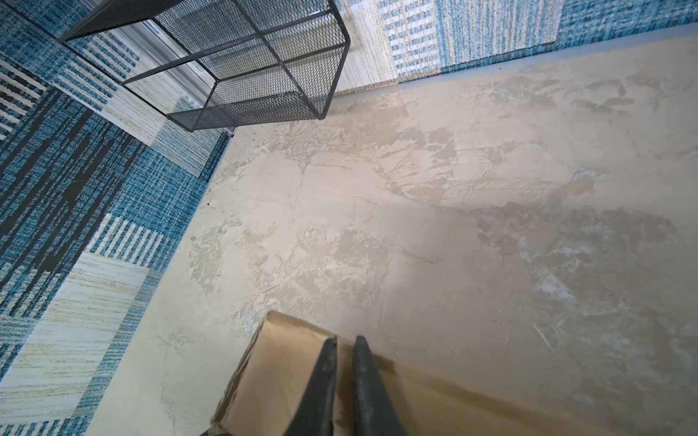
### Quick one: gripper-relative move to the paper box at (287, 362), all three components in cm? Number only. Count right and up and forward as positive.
-2.5, -1.8, 1.0

